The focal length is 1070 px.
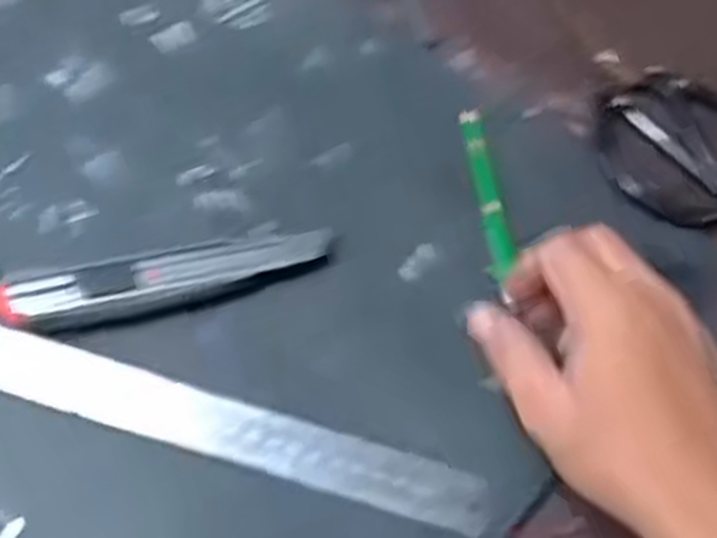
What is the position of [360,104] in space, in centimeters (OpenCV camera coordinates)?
(0.1, -9.6, 62.4)

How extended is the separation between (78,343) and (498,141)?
0.27 meters

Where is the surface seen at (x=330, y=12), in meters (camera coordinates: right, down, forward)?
(-0.017, -0.162, 0.670)

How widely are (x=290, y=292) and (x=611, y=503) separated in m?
0.20

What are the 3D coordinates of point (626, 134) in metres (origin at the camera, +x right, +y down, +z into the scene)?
(0.158, -0.080, 0.646)

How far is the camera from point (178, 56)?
0.63m

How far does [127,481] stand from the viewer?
1.554 ft

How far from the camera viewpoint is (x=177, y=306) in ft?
1.76

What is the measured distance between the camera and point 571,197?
0.61 meters

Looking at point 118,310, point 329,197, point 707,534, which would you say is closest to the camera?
point 707,534

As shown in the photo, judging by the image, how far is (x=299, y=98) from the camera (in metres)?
0.62

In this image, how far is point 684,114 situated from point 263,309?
28.6cm

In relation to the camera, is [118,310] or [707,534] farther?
[118,310]

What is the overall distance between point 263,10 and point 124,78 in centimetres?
10.6

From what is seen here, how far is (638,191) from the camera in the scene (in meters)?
0.62

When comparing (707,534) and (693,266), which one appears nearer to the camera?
(707,534)

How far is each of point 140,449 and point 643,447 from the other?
21.5 cm

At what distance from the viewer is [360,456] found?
0.50 meters

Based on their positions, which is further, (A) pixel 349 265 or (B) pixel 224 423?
(A) pixel 349 265

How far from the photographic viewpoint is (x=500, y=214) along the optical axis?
1.937 ft

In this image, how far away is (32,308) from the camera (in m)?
0.51

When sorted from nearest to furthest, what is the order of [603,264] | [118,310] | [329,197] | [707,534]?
[707,534]
[603,264]
[118,310]
[329,197]

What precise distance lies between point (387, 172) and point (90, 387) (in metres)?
0.20
